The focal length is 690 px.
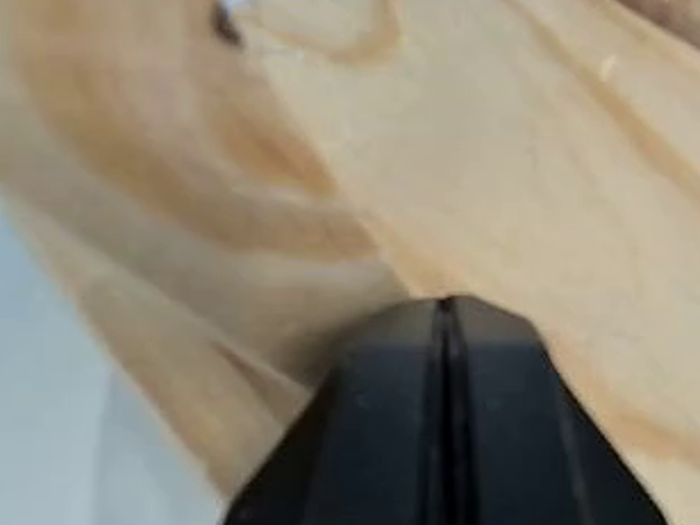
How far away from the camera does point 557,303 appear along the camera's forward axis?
110mm

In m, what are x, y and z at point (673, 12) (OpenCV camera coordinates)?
(0.070, -0.054, 0.146)

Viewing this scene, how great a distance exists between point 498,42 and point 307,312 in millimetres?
83

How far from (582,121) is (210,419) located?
0.292ft

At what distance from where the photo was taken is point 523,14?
15.2cm

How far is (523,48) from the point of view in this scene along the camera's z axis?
0.145 meters

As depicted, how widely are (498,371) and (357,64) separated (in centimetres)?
8.9

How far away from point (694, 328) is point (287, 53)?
0.094 meters

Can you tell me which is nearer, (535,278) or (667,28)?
(535,278)

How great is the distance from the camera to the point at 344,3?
0.508 feet

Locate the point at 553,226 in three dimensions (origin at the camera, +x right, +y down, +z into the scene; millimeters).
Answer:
(36, -6, 119)

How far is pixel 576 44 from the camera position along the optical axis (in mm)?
146

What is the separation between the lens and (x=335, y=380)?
0.075m

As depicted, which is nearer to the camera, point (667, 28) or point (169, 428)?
point (169, 428)

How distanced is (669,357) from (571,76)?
0.065 metres

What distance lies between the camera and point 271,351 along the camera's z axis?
0.099 metres

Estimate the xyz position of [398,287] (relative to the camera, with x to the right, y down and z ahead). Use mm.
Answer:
(7, 4, 99)

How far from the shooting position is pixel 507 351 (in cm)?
7.4

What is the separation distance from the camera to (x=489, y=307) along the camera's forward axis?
0.272ft

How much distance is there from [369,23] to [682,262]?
0.269 feet
